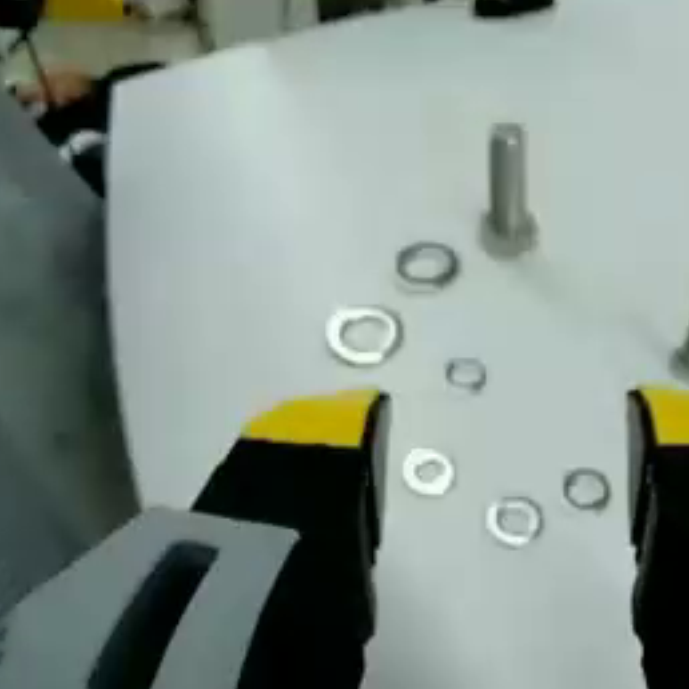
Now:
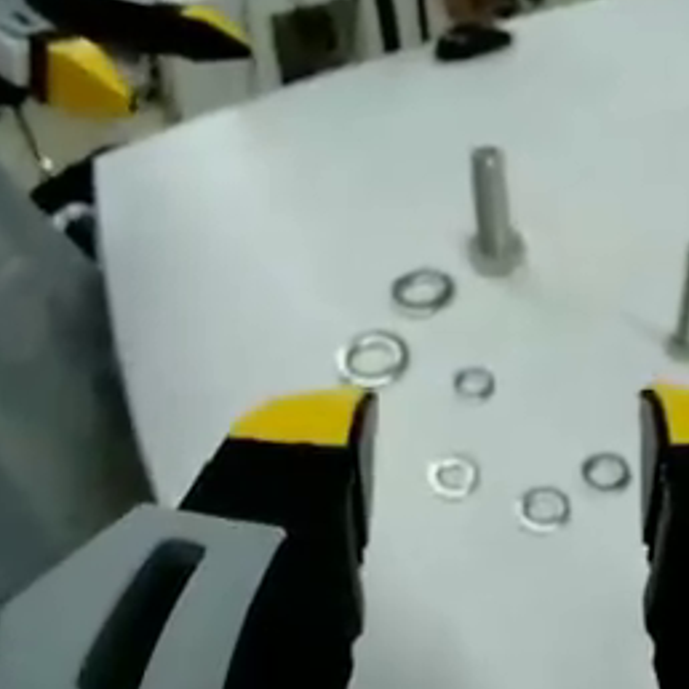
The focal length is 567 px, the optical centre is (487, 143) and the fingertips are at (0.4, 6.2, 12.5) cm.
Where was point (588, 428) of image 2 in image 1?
[577, 436]
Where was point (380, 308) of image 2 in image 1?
[380, 280]
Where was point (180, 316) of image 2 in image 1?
[178, 265]
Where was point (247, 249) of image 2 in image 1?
[254, 200]
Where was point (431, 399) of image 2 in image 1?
[421, 385]
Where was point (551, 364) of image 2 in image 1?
[550, 361]
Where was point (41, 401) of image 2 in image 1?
[33, 342]
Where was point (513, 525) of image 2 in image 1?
[486, 530]
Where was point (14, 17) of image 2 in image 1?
out of view
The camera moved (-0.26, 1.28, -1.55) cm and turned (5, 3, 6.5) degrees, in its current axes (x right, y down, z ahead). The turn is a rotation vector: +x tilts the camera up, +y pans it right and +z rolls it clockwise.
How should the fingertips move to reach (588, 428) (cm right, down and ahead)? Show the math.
Match in image 1: (577, 436)
Lens distortion: significant, but it mostly cancels in the depth
Without the rotation = (577, 436) rotated by (-5, -3, -6.5) degrees = (587, 488)
Parallax in y = 488 - 428 = 60 px
Pixels from centre = 488 - 143 = 345 px
Depth = (focal length * move down - pixels from centre * move ahead) / parallax = (567 * 1.28 - 345 * (-1.55)) / 60 = (725.76 - (-534.75)) / 60 = 1260.51 / 60 = 21.0 cm
Right of the camera ~ 4.2 cm
Down from the camera ~ 11.7 cm
Offset = (right, down, depth) - fingertips = (4.2, 11.7, 21.0) - (0.4, 6.2, 12.5) = (3.8, 5.5, 8.5) cm
Would the fingertips close on that exact spot? no
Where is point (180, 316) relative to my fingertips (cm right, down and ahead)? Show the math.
Match in image 1: (178, 265)
Lens distortion: too large to triangulate
Depth by eye ~ 27.9 cm
Right of the camera ~ -17.6 cm
Down from the camera ~ 9.9 cm
Offset = (right, down, depth) - fingertips = (-17.6, 9.9, 27.9) - (0.4, 6.2, 12.5) = (-18.0, 3.7, 15.4) cm
Would the fingertips close on that exact spot? no
